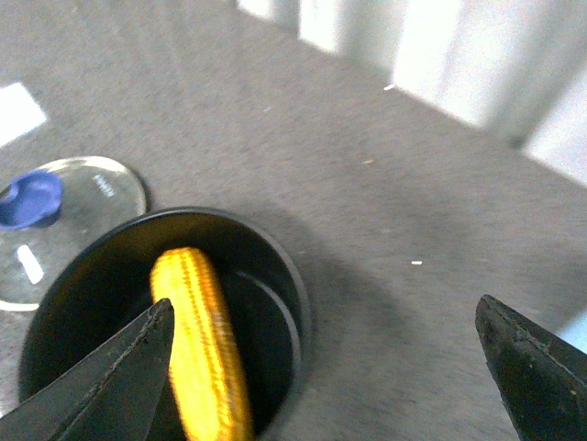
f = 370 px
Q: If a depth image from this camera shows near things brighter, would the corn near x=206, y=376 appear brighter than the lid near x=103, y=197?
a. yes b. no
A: a.
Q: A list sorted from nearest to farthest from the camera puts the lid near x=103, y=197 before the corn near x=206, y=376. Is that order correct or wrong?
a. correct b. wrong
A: b.
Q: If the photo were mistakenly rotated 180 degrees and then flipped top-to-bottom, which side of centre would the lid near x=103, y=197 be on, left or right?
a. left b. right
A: b.
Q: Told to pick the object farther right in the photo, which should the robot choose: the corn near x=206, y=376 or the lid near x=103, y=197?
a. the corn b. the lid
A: a.
